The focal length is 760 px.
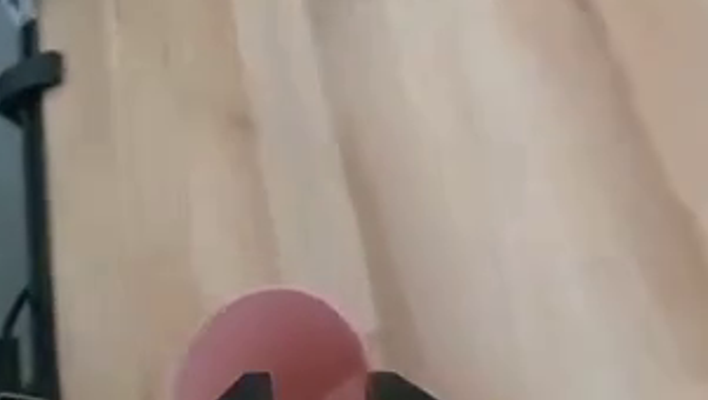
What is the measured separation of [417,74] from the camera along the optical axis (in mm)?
423

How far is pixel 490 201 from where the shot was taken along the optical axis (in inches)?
14.91

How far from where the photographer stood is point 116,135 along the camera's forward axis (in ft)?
1.59

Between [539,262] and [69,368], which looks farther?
[69,368]

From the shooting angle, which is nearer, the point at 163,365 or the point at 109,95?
the point at 163,365

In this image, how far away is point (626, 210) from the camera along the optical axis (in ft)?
1.17

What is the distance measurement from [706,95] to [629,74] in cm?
3.5

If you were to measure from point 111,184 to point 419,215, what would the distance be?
0.20m

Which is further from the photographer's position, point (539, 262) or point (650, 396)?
point (539, 262)

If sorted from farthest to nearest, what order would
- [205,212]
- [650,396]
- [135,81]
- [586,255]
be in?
1. [135,81]
2. [205,212]
3. [586,255]
4. [650,396]

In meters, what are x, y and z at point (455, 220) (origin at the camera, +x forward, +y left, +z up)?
(0.381, -0.048, -0.010)

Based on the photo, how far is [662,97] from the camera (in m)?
0.37

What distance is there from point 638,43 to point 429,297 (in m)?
0.15

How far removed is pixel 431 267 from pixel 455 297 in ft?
0.07

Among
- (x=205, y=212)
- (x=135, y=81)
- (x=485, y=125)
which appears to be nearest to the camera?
(x=485, y=125)

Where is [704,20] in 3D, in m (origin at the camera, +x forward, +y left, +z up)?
(0.381, -0.159, 0.081)

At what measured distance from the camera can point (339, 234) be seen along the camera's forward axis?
0.40m

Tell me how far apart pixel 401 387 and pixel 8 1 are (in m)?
0.56

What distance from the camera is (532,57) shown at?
0.40 metres

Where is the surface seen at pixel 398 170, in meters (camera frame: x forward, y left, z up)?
(0.403, -0.022, 0.014)

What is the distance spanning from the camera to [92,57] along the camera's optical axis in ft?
1.71

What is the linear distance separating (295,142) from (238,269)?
0.08 meters

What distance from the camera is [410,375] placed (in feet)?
1.17
